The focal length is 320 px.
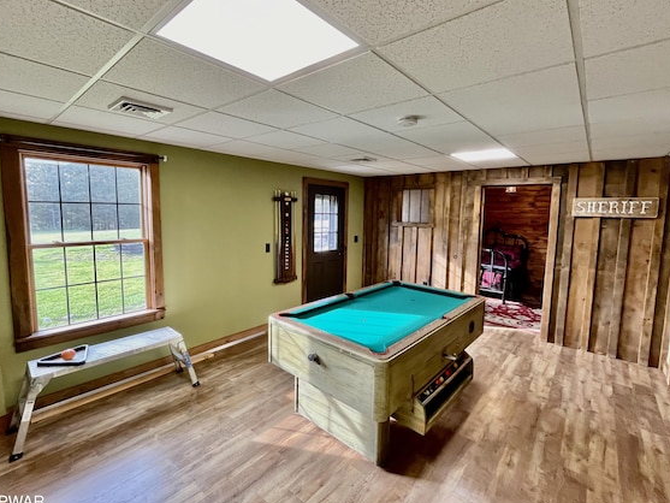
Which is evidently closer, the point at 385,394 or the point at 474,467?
the point at 385,394

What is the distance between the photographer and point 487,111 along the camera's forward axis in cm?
201

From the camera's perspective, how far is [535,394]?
3.15 metres

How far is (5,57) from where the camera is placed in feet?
4.31

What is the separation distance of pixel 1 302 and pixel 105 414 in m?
1.19

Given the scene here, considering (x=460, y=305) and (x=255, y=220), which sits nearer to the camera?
(x=460, y=305)

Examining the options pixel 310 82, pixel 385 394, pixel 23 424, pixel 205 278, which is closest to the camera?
pixel 310 82

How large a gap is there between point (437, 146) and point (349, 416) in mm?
2507

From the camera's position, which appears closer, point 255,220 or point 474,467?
point 474,467

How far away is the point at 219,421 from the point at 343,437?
39.7 inches

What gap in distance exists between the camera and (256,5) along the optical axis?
1.02 meters

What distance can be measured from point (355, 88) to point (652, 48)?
1.17m

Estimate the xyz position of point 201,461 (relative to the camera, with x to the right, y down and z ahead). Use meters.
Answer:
(-0.91, 1.41, 2.22)

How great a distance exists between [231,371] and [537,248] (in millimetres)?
6642

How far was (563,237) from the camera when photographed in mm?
4189

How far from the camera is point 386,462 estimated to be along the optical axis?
226 cm

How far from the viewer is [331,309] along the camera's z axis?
9.71ft

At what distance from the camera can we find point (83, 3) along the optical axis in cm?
96

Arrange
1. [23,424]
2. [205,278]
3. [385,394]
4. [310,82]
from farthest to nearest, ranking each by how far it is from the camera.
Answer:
[205,278], [23,424], [385,394], [310,82]

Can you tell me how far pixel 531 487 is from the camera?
2083mm

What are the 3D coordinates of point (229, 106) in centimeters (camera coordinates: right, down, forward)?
(-67, -92, 198)

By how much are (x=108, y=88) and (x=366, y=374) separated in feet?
7.08

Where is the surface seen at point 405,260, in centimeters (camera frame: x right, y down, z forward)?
(124, 14, 574)
